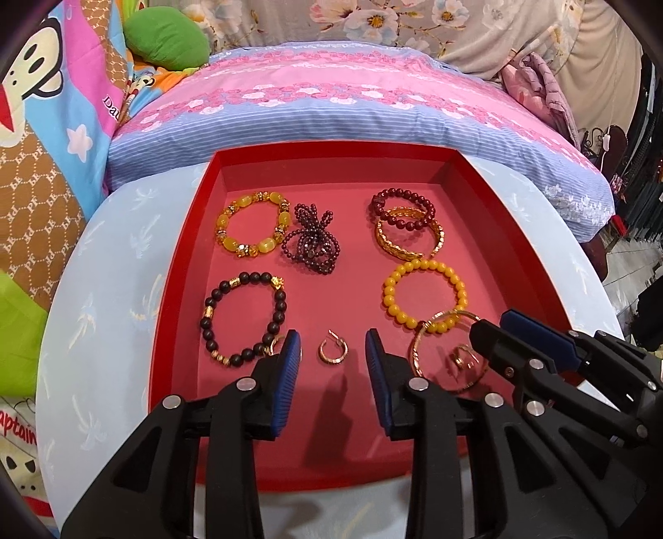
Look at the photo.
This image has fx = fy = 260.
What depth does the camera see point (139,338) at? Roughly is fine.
Estimated at 14 centimetres.
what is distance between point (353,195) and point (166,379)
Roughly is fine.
That's roughly 21 centimetres.
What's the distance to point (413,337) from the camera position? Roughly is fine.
Around 16 centimetres.
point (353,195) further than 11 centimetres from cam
yes
